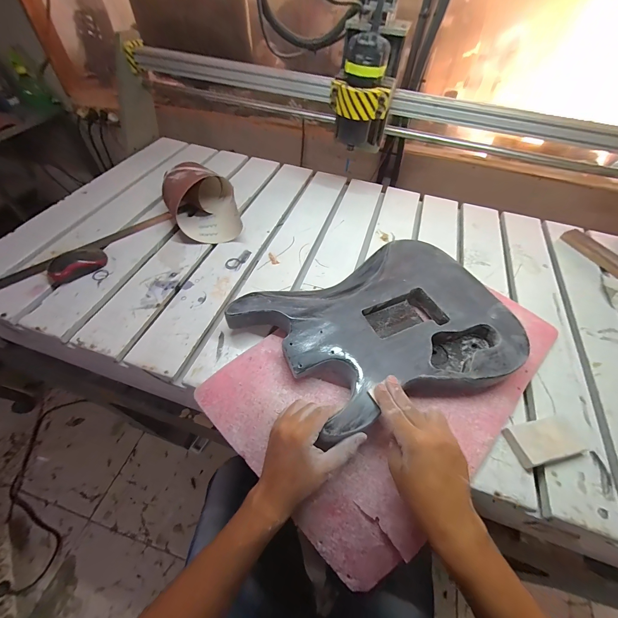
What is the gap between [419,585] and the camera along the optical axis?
52.6 cm

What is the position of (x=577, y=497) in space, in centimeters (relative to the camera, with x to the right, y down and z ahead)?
(34.2, 24.1, 36.6)

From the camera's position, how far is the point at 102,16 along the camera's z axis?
66.78 inches

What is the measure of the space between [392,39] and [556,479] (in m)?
0.77

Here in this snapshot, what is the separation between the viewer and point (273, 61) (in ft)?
3.26

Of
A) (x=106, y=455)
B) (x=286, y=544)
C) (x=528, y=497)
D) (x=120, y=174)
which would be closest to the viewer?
(x=528, y=497)

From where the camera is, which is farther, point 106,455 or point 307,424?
point 106,455

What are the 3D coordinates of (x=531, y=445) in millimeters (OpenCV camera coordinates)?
(298, 183, 385)

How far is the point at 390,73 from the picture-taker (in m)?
0.58

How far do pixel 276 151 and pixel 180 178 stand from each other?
585mm

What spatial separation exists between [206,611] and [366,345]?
0.34 meters

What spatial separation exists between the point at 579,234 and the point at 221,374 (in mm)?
861

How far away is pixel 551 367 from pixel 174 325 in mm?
642

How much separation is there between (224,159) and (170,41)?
1.668 ft

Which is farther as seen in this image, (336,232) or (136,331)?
(336,232)

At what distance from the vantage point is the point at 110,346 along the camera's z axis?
45.7cm

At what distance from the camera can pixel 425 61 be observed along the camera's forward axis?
683 mm

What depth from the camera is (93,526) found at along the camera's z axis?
3.079ft

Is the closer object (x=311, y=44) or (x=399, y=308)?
(x=399, y=308)

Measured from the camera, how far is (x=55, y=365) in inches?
46.52

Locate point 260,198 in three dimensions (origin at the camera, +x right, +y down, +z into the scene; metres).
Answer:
(-0.125, -0.284, 0.740)

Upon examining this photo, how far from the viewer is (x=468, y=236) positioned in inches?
27.03

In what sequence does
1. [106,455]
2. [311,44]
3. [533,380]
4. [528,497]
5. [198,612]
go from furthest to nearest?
[106,455] > [311,44] > [533,380] > [528,497] > [198,612]
